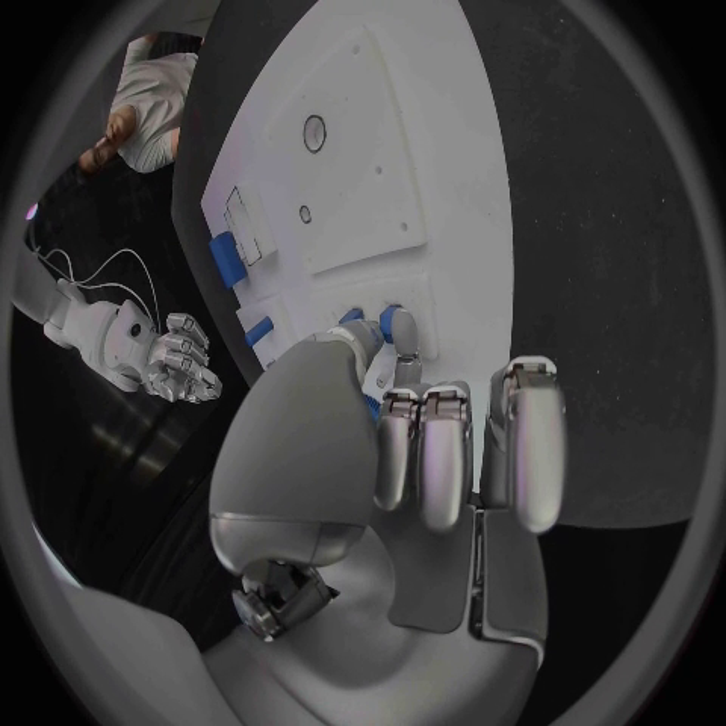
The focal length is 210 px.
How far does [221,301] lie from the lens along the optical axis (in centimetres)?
37.7

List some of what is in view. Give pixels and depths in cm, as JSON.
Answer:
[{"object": "small blue peg", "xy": [387, 321], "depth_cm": 13.6}]

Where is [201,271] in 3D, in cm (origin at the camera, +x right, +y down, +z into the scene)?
(-38.3, -17.6, 36.6)

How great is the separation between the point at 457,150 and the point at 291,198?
0.127m

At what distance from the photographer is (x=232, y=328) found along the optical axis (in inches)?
16.27

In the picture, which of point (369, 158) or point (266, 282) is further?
point (266, 282)

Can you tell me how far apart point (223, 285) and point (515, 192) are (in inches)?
17.35

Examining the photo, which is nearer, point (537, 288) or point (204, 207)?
point (537, 288)

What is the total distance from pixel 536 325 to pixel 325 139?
0.526ft

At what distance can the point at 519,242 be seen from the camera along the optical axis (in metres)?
0.082

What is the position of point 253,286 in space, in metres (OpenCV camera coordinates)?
(-0.156, -0.088, 0.249)

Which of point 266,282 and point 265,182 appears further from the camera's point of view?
point 266,282

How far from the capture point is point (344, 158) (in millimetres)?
101

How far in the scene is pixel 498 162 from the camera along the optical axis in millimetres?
67

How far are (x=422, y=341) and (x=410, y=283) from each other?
3.5 cm

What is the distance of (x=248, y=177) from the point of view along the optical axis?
0.152 meters

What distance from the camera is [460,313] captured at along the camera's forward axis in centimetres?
12.1

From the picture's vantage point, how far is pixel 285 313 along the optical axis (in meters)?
0.231
